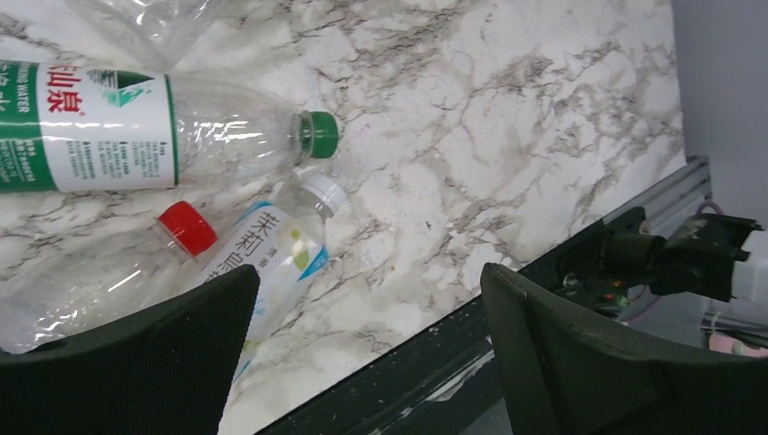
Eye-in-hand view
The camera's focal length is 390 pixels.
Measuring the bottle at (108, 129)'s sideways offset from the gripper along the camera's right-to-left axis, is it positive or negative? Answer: positive
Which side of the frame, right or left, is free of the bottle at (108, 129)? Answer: right
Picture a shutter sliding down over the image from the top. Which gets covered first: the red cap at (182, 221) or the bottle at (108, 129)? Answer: the bottle
